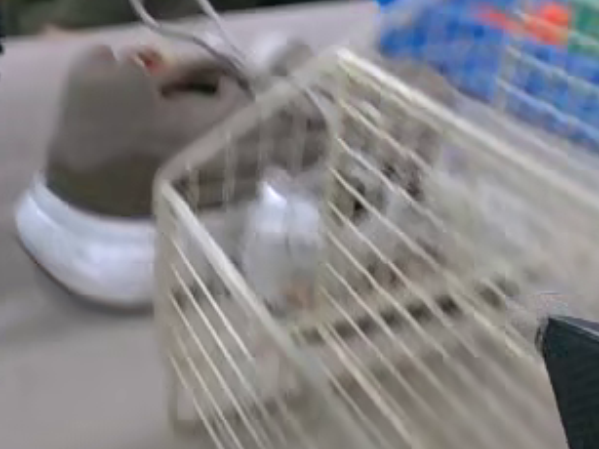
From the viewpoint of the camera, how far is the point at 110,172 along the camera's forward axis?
321 mm

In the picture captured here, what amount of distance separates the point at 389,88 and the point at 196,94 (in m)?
0.119

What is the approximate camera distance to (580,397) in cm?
9.7

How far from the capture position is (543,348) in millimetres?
105

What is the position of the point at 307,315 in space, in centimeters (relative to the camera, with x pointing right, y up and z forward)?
(0.2, -3.8, 31.8)

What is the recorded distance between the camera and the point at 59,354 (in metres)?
0.309

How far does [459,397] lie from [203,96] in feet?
0.532

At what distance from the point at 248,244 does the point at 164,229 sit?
0.076 meters

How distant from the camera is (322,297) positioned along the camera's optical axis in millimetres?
318

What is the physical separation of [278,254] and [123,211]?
7.0cm

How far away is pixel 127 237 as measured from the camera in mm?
331

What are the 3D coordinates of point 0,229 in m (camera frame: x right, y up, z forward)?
(-0.157, -0.002, 0.386)

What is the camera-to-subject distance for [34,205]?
1.161ft

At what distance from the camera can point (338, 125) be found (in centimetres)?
25.6

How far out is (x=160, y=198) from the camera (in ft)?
0.828

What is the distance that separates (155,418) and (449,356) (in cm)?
12.5

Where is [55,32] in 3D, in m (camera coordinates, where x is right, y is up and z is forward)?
(-0.284, 0.224, 0.871)

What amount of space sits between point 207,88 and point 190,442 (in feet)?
0.501
